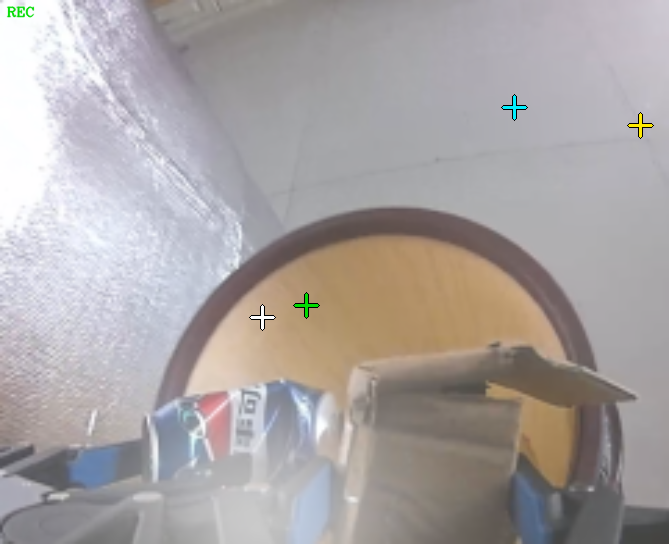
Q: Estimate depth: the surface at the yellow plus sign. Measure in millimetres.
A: 918
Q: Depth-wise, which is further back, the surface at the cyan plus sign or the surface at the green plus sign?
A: surface at the cyan plus sign
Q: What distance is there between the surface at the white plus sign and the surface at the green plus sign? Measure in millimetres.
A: 30
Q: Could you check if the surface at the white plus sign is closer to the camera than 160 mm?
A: No
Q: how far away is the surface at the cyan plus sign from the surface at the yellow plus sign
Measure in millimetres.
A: 288
